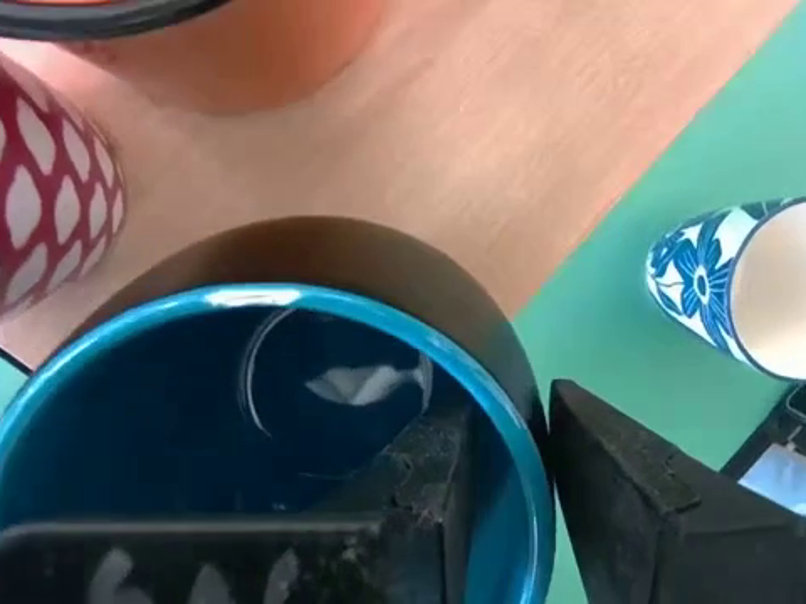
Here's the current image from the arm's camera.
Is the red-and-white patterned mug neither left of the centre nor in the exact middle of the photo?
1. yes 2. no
2
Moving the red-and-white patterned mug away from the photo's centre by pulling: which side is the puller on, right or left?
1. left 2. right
1
